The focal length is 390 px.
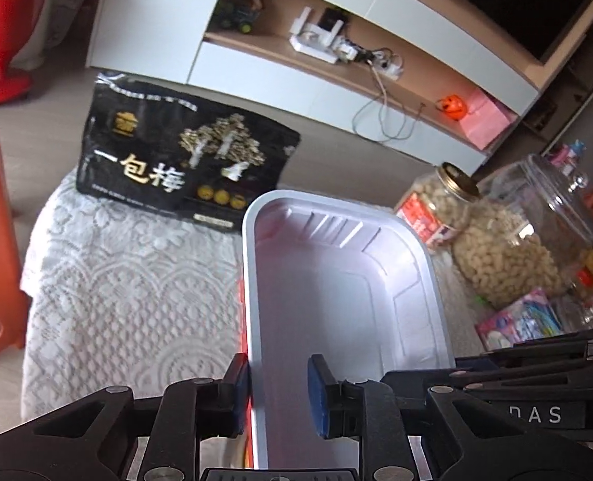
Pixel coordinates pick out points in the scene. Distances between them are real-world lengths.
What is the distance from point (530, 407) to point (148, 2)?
1626mm

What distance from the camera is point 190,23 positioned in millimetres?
1337

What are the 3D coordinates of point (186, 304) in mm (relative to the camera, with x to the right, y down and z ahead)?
(-118, 69, 403)

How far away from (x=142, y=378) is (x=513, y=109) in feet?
7.49

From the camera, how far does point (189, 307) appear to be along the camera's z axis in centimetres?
40.2

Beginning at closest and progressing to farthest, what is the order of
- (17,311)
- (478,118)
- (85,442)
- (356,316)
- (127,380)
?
(85,442)
(356,316)
(127,380)
(17,311)
(478,118)

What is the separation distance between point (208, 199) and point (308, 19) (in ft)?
5.41

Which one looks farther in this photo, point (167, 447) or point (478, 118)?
point (478, 118)

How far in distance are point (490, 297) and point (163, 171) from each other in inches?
23.36

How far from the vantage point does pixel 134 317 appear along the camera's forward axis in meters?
0.36

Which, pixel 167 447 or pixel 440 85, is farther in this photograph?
pixel 440 85

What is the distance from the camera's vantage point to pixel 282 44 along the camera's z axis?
1.66 meters

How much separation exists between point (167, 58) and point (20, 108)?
641mm

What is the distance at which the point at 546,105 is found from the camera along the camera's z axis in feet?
6.80

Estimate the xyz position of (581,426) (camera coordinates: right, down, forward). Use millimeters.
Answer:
(83, 50, 79)

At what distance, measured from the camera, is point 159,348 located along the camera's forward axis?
35.5 cm

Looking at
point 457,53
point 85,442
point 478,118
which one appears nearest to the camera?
point 85,442

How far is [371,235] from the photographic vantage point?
203mm

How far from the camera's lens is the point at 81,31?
4.531ft

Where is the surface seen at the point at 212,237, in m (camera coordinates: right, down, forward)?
(-0.106, -0.004, 0.485)

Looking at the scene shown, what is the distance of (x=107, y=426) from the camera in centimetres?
6.7

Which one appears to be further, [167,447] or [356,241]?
[356,241]

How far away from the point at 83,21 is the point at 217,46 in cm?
65.8
